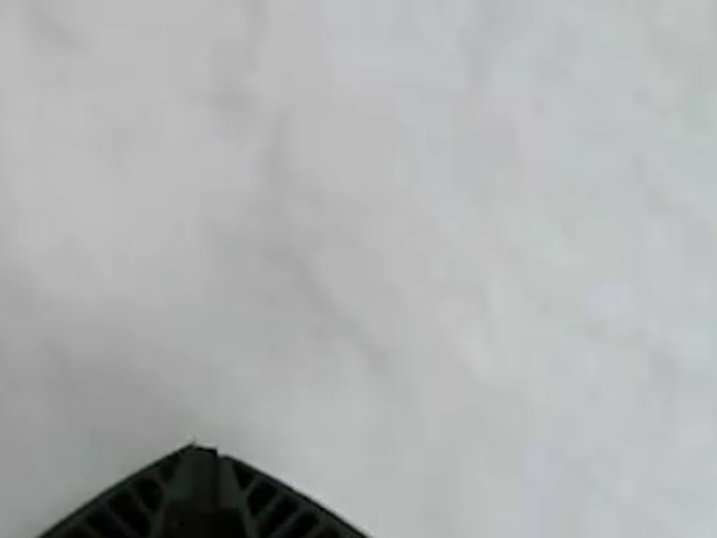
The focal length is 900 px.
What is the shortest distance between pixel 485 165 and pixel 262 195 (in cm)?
2.9

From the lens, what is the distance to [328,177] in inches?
4.80

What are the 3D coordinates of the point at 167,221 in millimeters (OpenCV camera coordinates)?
(-26, -6, 122)

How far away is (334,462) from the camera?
123 millimetres

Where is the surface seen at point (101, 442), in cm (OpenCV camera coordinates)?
(-3.6, 2.4, 12.3)

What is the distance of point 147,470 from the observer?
116 mm

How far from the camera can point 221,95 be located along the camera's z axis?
0.122 meters

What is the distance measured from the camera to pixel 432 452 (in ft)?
0.403

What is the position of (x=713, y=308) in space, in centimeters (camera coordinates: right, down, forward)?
(4.5, 0.5, 12.2)

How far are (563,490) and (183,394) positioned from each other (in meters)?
0.053

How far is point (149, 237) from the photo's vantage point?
122 millimetres

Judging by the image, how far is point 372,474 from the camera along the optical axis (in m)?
0.123

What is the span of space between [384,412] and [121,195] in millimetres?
46

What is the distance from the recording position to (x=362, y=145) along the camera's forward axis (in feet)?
0.399

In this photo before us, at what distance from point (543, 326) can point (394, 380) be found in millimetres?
21

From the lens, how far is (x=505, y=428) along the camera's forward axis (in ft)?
0.402

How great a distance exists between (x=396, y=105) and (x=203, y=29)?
0.090 feet

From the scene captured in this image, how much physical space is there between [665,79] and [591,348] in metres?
0.035
